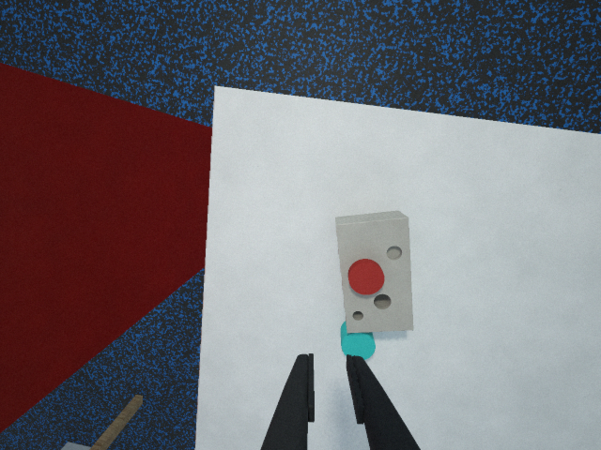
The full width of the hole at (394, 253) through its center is 1.4 centimetres.
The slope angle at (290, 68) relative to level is 0 deg.
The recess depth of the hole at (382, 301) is 1.8 centimetres.
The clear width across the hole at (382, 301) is 1.6 centimetres.
